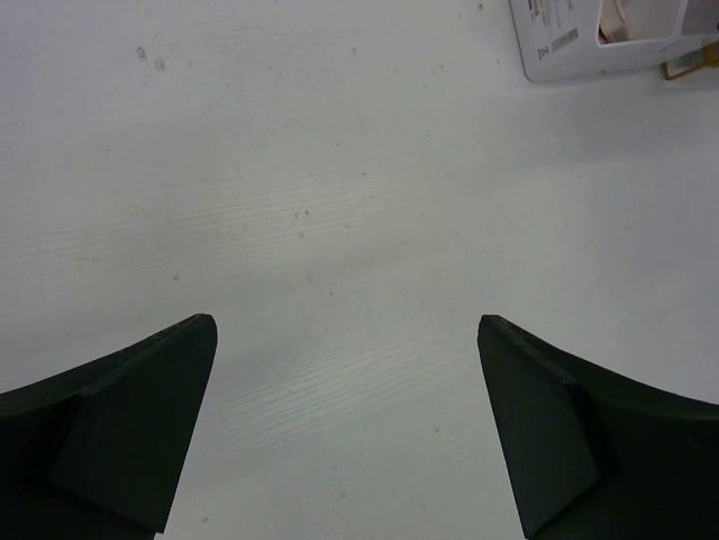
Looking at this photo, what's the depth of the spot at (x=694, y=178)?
47.2 centimeters
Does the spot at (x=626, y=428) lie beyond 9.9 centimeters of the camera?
No
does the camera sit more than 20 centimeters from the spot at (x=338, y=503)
Yes
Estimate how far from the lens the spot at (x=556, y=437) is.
9.0 centimeters
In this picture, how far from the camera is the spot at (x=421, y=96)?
33.9 centimeters
